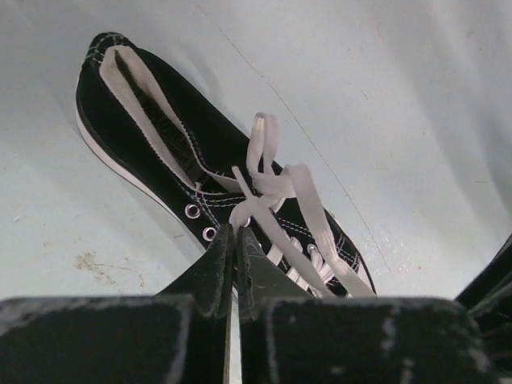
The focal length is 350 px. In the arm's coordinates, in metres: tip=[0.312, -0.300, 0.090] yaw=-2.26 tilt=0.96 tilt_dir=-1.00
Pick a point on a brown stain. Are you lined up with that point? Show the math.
Brown stain: pixel (92, 266)
Going straight down, the gripper lands at: (187, 221)
Error right in the image ≈ -0.056 m
Error up in the image ≈ -0.025 m
Image right, in the arm's axes = (cos(yaw), sin(yaw)) = (cos(-2.26), sin(-2.26)) = (-0.636, -0.772)
Image up, in the arm's axes = (-sin(yaw), cos(yaw)) = (0.772, -0.636)
Move = error right × image right + error up × image up = -0.056 × (-0.636, -0.772) + (-0.025) × (0.772, -0.636) = (0.016, 0.059) m
Goal = tip + move = (0.312, -0.300) + (0.016, 0.059) = (0.328, -0.241) m
Length of the move = √(0.016² + 0.059²) = 0.061 m
Lined up (within 0.02 m)? 0.061 ≥ 0.02, so no
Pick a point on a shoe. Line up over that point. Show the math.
Shoe: pixel (119, 130)
Going straight down, the gripper lands at: (187, 221)
Error right in the image ≈ -0.045 m
Error up in the image ≈ 0.046 m
Image right, in the arm's axes = (cos(yaw), sin(yaw)) = (cos(-2.26), sin(-2.26)) = (-0.636, -0.772)
Image up, in the arm's axes = (-sin(yaw), cos(yaw)) = (0.772, -0.636)
Move = error right × image right + error up × image up = -0.045 × (-0.636, -0.772) + 0.046 × (0.772, -0.636) = (0.064, 0.005) m
Goal = tip + move = (0.312, -0.300) + (0.064, 0.005) = (0.376, -0.295) m
Length of the move = √(0.064² + 0.005²) = 0.064 m
Already lined up (within 0.02 m)? 0.064 ≥ 0.02, so no
